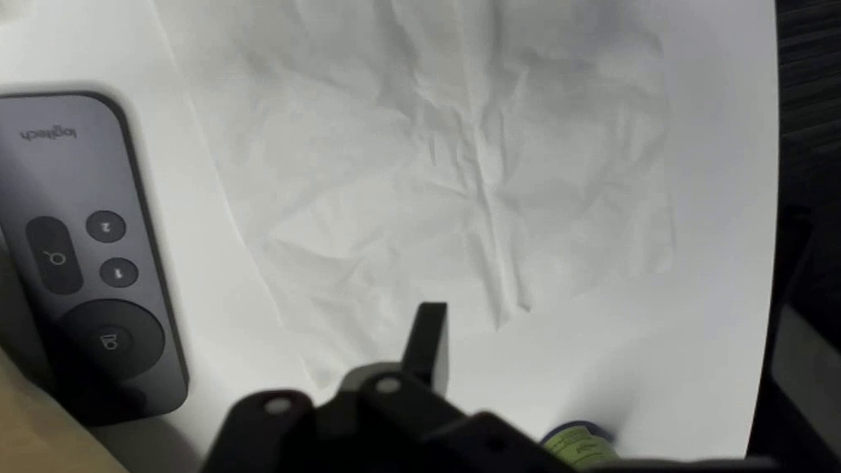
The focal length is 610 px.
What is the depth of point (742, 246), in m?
0.360
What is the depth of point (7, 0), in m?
0.203
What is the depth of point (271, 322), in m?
0.279
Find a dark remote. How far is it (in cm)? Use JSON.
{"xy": [55, 178], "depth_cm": 22.1}
